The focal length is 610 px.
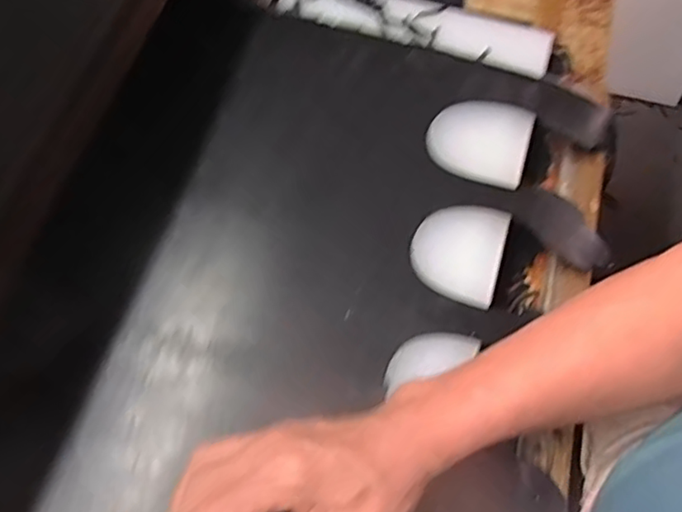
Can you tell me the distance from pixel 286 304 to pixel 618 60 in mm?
1884

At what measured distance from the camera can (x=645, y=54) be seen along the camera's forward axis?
1906 millimetres

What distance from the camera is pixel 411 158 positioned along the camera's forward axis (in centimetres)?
50.1

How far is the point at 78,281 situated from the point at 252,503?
19.5 cm

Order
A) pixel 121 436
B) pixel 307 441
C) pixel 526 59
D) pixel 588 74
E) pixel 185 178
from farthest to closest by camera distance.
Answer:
pixel 588 74 > pixel 526 59 > pixel 185 178 > pixel 121 436 > pixel 307 441

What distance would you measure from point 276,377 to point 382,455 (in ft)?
0.361

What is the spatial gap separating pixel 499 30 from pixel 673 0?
153.1cm

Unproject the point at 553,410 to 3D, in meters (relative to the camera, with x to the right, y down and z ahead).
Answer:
(0.123, 0.089, 0.353)

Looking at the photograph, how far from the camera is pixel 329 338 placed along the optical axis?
42.9 cm

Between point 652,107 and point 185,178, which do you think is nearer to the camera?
point 185,178

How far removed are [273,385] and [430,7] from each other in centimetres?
39.7

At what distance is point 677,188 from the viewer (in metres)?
1.571

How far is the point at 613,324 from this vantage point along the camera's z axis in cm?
36.0

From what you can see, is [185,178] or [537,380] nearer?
[537,380]

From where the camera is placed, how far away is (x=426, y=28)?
1.916 feet

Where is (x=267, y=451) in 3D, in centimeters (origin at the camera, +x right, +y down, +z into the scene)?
(-4.0, 10.5, 33.0)

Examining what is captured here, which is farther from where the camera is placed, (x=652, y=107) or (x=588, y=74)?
(x=652, y=107)

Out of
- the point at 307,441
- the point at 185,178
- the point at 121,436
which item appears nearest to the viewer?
the point at 307,441

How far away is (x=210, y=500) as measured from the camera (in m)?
0.322

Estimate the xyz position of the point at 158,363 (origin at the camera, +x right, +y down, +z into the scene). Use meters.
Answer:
(-0.123, 0.072, 0.410)

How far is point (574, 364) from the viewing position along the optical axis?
35.8 cm

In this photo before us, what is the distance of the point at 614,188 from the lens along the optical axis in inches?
63.39

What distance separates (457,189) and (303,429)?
240 millimetres
